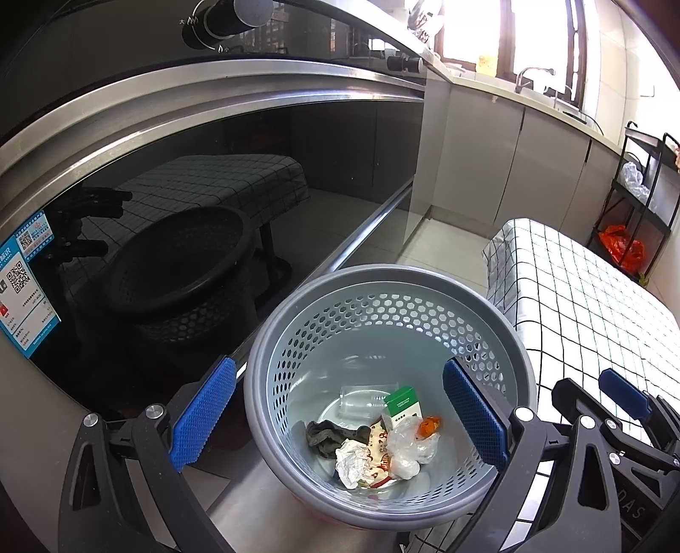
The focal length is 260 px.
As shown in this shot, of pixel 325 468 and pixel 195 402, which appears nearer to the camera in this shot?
pixel 195 402

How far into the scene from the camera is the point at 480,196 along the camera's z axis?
43.47 inches

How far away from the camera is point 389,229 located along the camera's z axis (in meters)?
0.698

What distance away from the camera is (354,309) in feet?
1.046

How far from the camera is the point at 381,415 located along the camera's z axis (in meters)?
0.368

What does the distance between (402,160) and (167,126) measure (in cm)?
57.8

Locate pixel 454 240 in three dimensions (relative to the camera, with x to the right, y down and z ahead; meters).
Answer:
(0.560, -0.219, 1.192)

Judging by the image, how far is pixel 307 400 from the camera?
0.307 m

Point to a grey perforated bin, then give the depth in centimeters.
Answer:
(385, 294), 31.3 centimeters

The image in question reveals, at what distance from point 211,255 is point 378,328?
22.8 cm

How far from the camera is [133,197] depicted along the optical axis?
0.130 metres

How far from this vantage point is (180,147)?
14.4 centimetres

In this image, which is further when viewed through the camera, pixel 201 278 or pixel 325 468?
pixel 325 468

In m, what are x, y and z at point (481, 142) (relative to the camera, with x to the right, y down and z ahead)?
(0.648, -0.652, 0.943)

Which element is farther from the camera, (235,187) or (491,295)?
(491,295)

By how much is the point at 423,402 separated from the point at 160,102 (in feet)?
1.499

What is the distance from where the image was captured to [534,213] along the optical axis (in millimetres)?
981

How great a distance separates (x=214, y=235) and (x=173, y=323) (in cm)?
9.0
